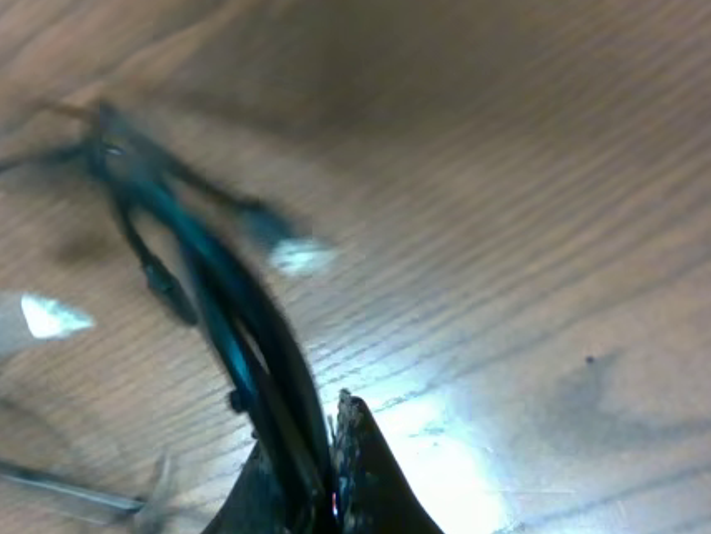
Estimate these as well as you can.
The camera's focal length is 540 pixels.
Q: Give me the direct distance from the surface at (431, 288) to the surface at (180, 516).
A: roughly 14.9 centimetres
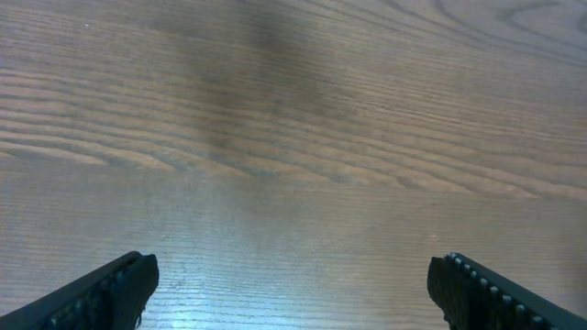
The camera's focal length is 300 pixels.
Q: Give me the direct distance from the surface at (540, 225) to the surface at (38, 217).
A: roughly 55.3 centimetres
